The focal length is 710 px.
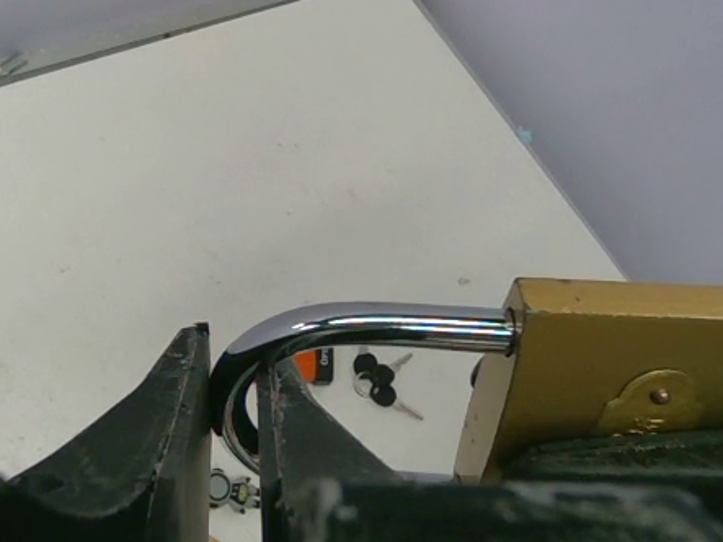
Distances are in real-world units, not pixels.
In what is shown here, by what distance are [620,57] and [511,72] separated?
5.57 inches

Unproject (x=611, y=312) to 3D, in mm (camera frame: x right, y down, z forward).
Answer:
(39, 7, 118)

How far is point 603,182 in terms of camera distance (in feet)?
2.76

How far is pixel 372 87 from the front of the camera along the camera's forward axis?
81.1 centimetres

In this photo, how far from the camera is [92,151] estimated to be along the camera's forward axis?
656 millimetres

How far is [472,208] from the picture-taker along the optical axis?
785 mm

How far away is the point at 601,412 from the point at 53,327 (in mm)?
541

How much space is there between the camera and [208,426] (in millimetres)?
92

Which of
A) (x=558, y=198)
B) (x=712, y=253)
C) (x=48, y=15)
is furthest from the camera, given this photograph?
(x=558, y=198)

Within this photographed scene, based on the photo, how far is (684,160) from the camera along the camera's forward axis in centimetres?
76.2

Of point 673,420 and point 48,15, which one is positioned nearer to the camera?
point 673,420

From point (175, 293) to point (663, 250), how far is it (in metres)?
0.53

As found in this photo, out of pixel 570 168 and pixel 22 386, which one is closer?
pixel 22 386

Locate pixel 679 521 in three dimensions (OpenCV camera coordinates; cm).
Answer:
(1.5, 1.2, 3.5)

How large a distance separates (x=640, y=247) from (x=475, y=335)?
2.512 ft

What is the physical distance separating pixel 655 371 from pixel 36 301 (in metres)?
0.56

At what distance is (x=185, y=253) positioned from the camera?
64.6cm

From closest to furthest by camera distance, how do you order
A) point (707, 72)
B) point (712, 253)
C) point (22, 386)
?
point (22, 386) → point (707, 72) → point (712, 253)

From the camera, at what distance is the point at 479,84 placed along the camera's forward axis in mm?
867

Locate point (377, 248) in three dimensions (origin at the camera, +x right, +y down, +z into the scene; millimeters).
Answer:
(14, -22, 722)

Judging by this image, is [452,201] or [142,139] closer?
[142,139]

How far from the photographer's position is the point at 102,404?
56.2 centimetres

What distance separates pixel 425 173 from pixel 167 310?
0.33 meters
